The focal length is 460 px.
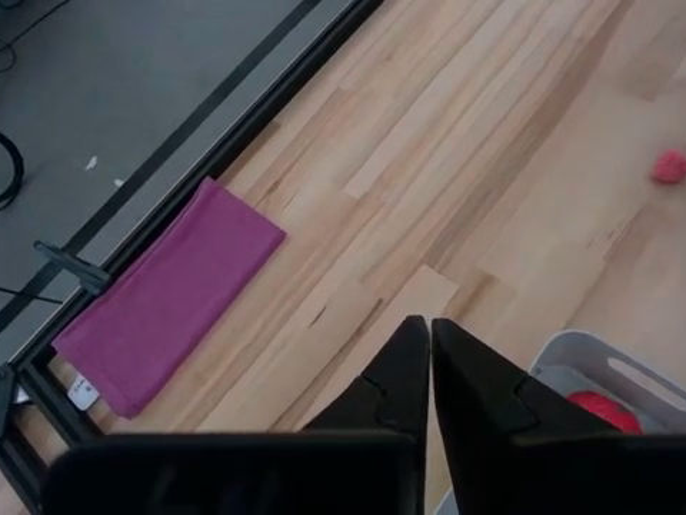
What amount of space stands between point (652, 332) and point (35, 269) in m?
1.887

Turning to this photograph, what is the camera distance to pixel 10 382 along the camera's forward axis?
46.9 centimetres

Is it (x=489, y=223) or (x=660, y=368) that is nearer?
(x=660, y=368)

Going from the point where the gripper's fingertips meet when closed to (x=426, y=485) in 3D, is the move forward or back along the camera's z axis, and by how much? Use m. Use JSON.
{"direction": "forward", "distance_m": 0.253}

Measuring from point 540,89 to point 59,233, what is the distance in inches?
69.05

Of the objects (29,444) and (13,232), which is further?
(13,232)

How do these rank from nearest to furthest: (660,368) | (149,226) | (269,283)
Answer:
(660,368) → (269,283) → (149,226)

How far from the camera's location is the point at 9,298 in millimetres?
1684

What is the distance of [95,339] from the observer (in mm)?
468

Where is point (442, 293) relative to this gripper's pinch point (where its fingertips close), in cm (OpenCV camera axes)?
(7.1, 1.3, 30.9)

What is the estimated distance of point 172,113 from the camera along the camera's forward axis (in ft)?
6.027

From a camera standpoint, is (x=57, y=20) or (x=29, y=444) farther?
(x=57, y=20)

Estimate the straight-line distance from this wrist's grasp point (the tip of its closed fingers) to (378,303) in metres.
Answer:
0.322

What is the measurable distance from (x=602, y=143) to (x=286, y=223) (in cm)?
32.6

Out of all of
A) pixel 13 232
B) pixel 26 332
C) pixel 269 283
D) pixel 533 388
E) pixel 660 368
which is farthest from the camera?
pixel 13 232

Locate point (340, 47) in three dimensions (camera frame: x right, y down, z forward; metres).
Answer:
(-0.002, -0.253, 0.562)

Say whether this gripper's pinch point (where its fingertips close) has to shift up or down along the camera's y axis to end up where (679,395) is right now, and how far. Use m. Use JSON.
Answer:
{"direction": "down", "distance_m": 0.072}

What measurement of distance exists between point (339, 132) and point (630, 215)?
12.08 inches

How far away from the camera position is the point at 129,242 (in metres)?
0.504

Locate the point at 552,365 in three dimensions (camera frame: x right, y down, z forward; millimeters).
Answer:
(169, 87, 357)

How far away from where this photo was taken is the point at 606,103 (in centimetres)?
44.7

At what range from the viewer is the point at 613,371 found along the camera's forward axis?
1.039 feet

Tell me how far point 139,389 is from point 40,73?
2.199m

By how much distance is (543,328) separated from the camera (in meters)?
0.383

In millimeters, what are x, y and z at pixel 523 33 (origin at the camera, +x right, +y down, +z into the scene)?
(205, -254, 506)

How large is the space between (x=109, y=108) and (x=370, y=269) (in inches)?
73.45

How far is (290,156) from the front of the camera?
1.701ft
